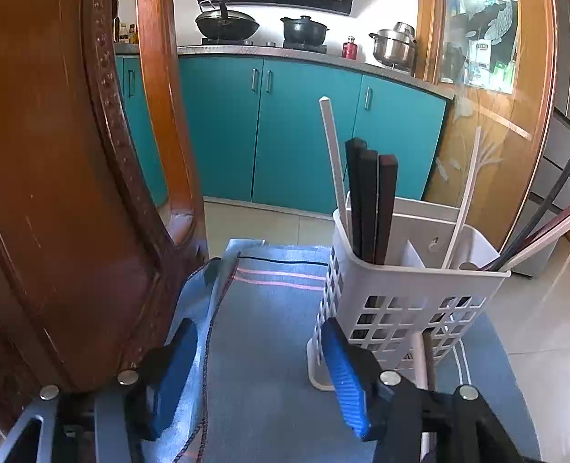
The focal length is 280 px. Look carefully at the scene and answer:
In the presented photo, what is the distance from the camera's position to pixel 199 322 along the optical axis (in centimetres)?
26.9

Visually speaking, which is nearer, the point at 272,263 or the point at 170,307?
the point at 170,307

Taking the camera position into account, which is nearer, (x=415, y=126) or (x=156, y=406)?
(x=156, y=406)

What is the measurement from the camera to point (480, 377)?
235 mm

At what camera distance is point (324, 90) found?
3.543 feet

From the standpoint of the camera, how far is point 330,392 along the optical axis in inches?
8.91

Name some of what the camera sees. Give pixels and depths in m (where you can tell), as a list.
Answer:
- white perforated utensil basket (406, 306): 0.167 m
- wood-framed glass door (492, 97)

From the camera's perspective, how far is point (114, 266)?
13.4 cm

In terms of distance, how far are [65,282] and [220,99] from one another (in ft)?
3.935

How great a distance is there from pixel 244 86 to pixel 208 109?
194 millimetres

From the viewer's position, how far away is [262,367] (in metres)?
0.235

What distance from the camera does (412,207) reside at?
8.25 inches

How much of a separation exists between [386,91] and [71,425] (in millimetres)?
1314

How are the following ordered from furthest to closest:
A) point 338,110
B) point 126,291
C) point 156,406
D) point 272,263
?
point 338,110 > point 272,263 > point 126,291 > point 156,406

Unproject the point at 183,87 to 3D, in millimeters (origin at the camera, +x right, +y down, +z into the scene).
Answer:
(-434, -656, 1077)

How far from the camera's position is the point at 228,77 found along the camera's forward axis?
3.479 ft

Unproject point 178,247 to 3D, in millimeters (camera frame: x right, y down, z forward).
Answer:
(-92, 13, 228)

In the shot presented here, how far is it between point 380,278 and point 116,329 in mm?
151
